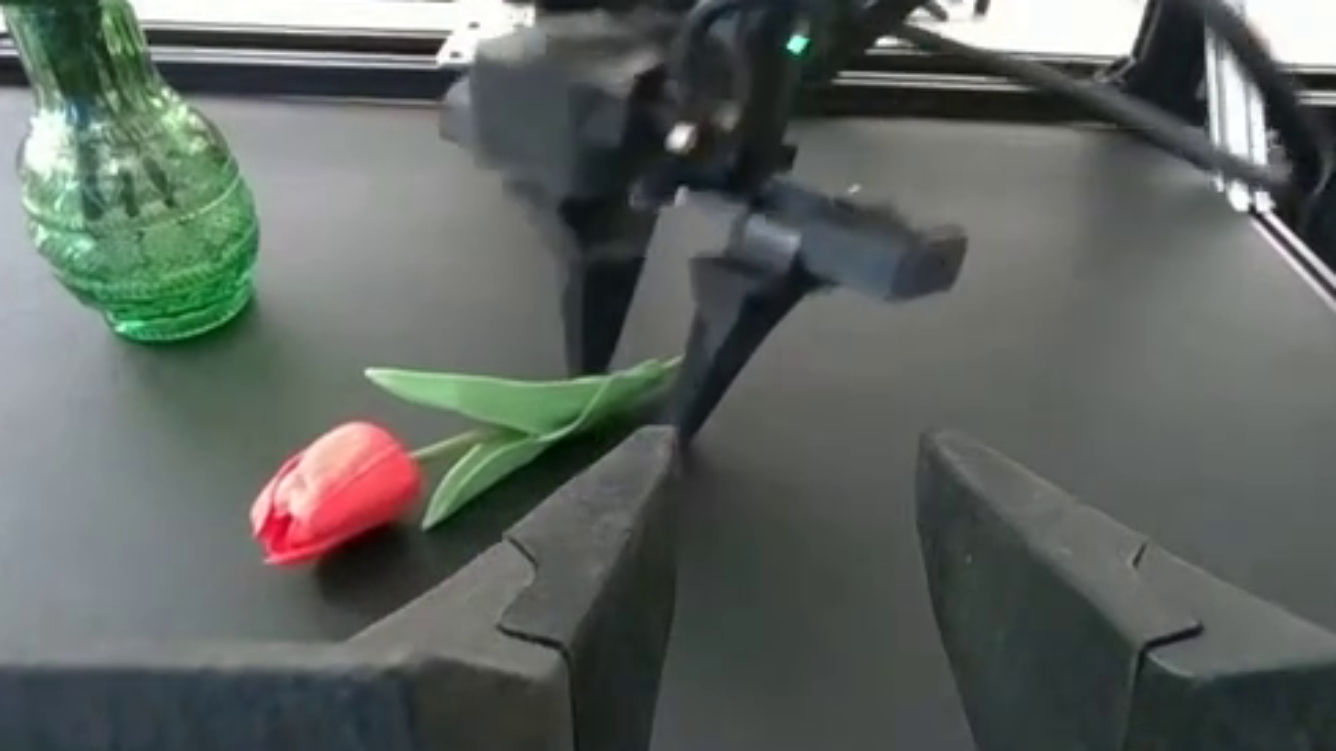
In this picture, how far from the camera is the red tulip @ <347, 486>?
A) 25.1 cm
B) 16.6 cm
A

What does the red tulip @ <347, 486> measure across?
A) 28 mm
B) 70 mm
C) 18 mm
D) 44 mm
A

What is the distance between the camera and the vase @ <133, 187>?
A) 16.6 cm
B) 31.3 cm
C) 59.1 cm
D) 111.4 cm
B

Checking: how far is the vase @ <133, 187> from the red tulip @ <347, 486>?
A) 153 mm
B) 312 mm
A

